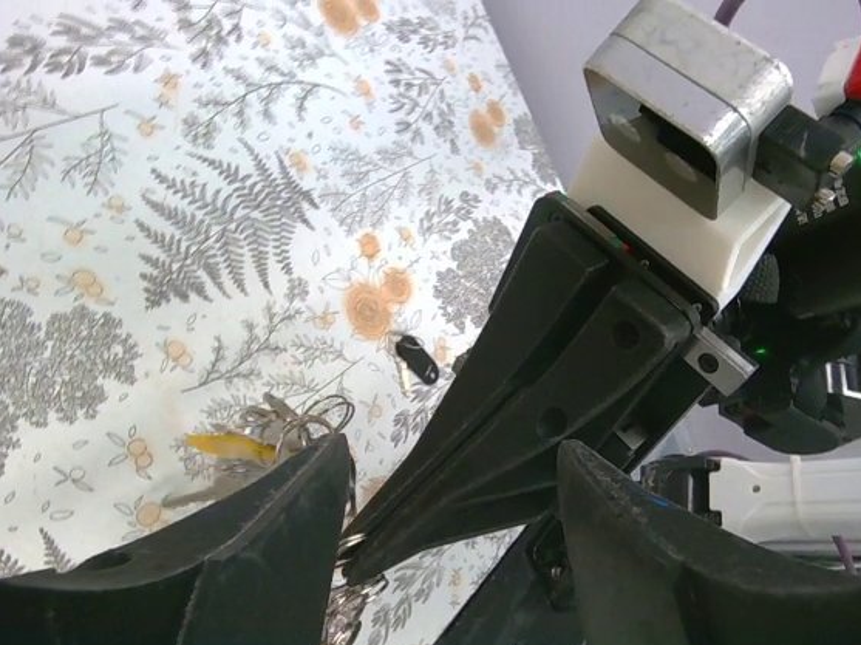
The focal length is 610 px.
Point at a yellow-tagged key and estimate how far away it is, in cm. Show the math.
Position in the image: (218, 444)
Opposite edges: (186, 438), (276, 453)
Size in pixels = √((276 − 186)² + (453 − 438)²) = 91 px
Physical size ≈ 5.6 cm
Depth = focal length × physical size / size in pixels = 610 × 5.6 / 91 = 37.5 cm
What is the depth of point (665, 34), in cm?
13.1
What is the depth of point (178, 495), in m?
0.338
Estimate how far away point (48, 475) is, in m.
0.295
